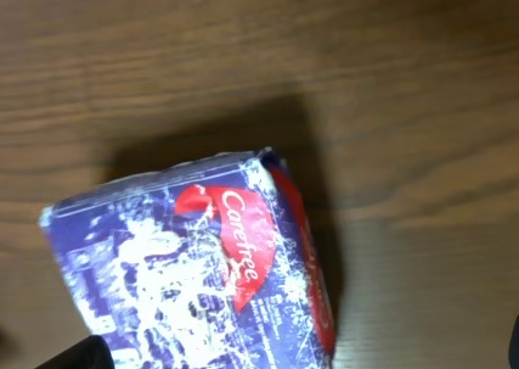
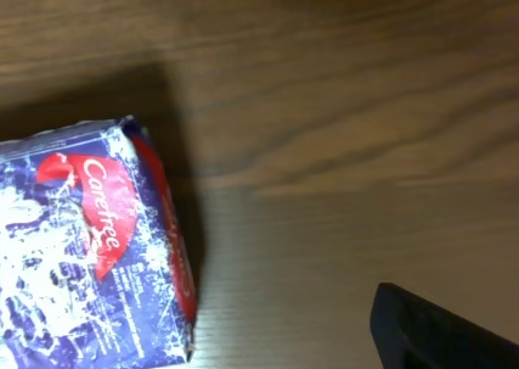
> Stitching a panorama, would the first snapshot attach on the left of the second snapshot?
yes
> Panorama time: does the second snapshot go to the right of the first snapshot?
yes
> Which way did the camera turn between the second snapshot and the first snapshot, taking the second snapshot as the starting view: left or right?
left
